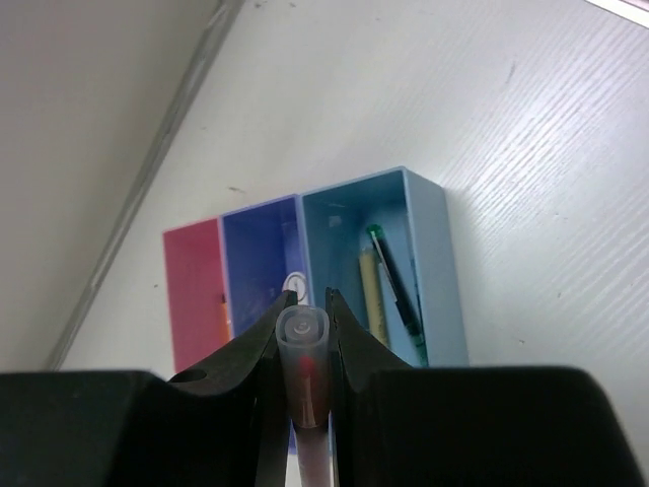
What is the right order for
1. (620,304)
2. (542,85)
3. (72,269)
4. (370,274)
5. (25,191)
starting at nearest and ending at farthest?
(620,304), (542,85), (370,274), (25,191), (72,269)

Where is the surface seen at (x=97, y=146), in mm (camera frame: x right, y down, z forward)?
(-256, -112, 444)

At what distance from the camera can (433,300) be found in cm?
22.5

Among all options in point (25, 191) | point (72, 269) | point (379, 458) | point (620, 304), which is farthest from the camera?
point (72, 269)

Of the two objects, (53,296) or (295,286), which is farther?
(53,296)

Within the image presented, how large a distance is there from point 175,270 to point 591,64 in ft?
1.081

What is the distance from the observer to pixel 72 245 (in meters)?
0.513

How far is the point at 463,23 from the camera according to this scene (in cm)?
27.4

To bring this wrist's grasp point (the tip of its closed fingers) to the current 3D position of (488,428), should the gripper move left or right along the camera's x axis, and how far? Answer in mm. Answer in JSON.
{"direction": "right", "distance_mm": 18}

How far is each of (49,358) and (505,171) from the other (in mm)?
700

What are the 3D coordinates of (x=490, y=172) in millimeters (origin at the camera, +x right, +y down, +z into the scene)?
(108, -48, 262)

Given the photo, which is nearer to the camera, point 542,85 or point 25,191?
point 542,85

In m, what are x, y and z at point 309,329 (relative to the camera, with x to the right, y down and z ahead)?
(-0.004, 0.021, 0.100)

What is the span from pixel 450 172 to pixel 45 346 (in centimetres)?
65.0

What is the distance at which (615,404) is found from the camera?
0.223 metres

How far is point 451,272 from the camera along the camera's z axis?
26.4cm

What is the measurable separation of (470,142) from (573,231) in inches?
3.39

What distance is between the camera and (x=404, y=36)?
0.298 m

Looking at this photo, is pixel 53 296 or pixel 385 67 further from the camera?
pixel 53 296

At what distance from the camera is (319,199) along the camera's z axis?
265mm

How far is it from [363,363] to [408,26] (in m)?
0.291

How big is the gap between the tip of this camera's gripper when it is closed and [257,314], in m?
0.172

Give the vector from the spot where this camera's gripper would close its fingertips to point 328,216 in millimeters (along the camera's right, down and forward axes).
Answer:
(6, -40, 129)

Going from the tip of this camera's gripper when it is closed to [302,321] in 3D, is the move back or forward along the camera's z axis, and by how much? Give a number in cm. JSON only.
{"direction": "back", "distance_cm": 4.7}

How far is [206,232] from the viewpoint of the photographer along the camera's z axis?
1.126ft

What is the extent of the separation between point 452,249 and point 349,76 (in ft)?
0.535

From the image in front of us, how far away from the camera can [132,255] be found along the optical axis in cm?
49.3
